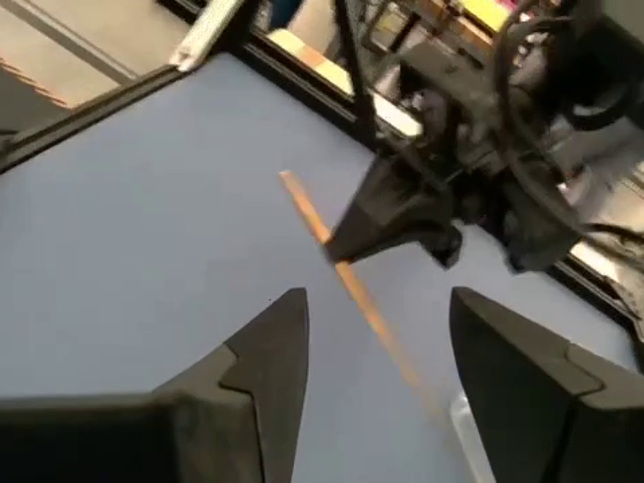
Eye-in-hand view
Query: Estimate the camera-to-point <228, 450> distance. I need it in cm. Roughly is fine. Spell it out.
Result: Five centimetres
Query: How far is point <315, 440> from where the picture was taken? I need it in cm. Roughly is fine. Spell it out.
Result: Thirty-one centimetres
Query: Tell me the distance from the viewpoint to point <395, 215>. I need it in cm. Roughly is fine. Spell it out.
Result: Twenty-six centimetres
